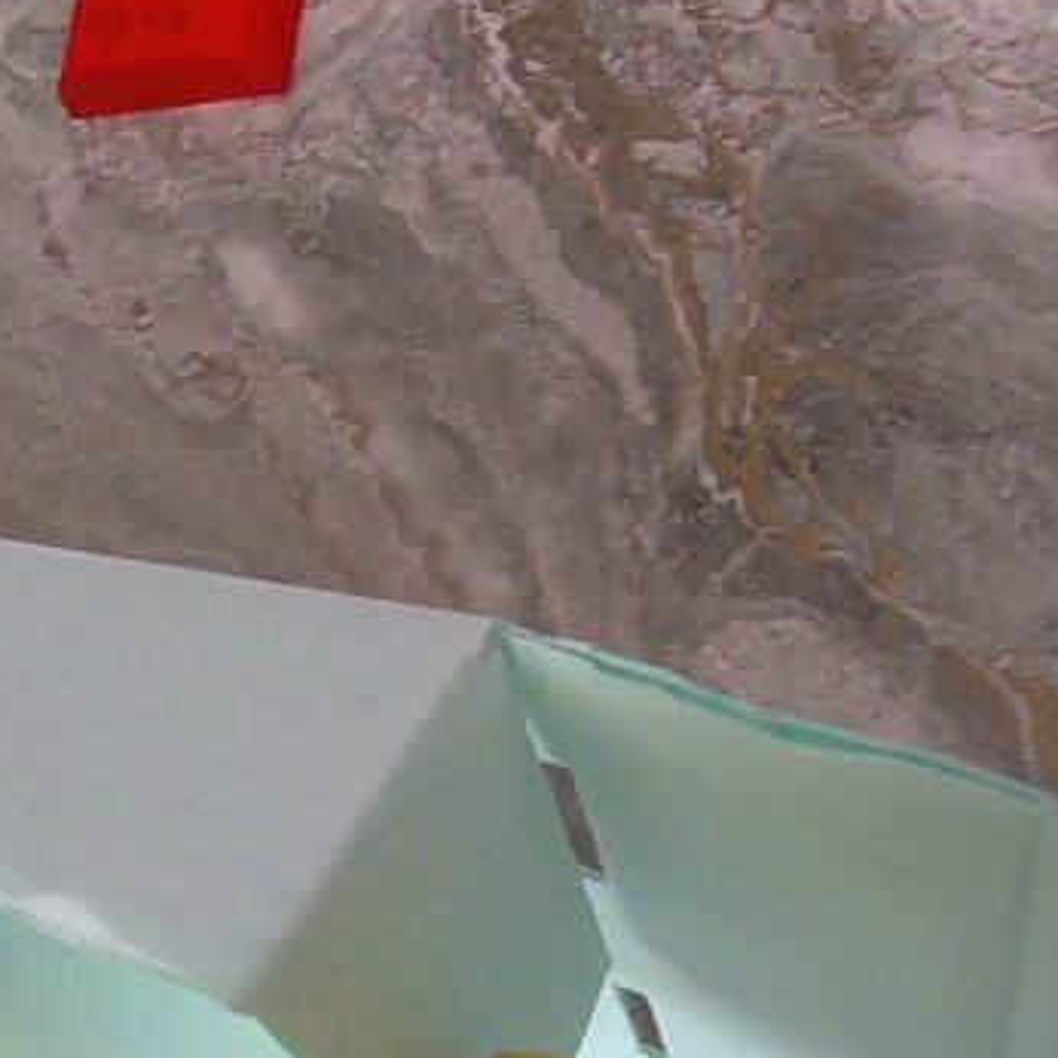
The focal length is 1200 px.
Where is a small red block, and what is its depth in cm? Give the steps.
Location: (178, 16)
Endpoints: (68, 27), (301, 27)
Apparent span = 301 − 68 = 233 px
Actual span ≈ 5.8 cm
Depth = focal length × actual span ÷ apparent span = 1200 × 5.8 ÷ 233 = 29.9 cm
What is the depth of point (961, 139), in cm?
22.7
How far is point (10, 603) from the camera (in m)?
0.118
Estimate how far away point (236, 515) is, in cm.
27.0
